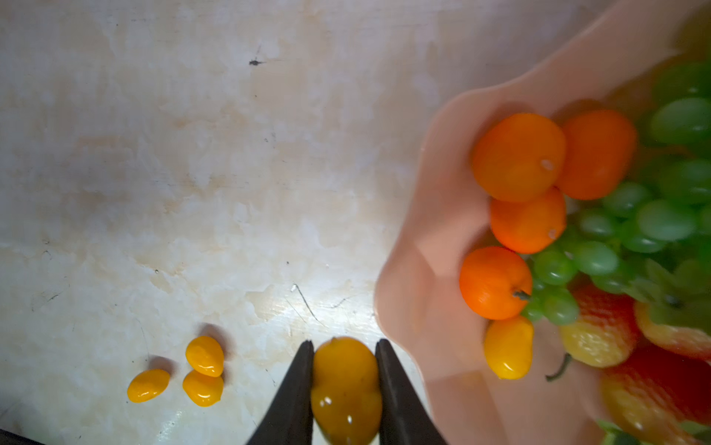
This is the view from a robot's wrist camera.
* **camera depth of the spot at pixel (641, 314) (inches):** 5.4
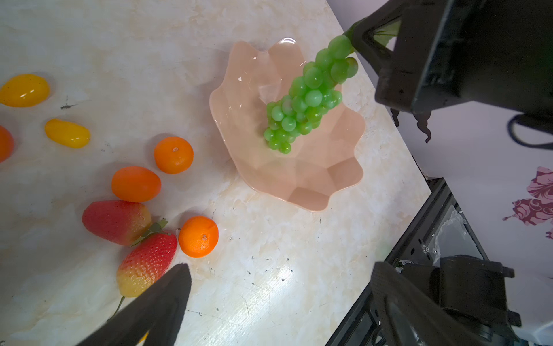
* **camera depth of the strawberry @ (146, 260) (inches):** 7.4
